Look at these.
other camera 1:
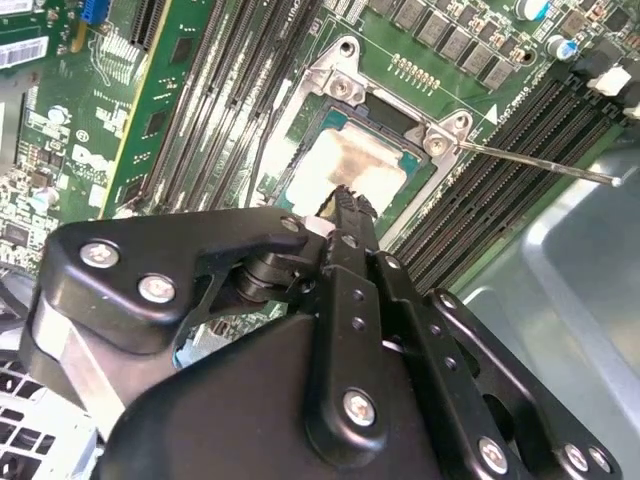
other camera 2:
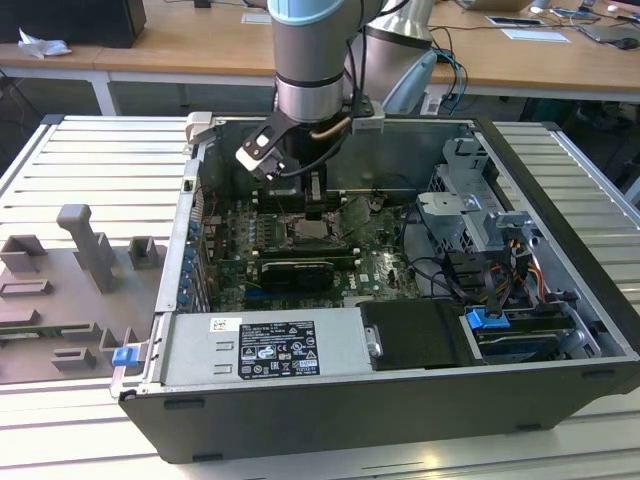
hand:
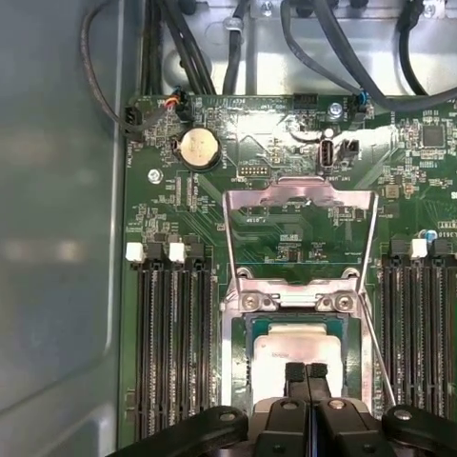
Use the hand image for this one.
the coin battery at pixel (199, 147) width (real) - 2.2 cm
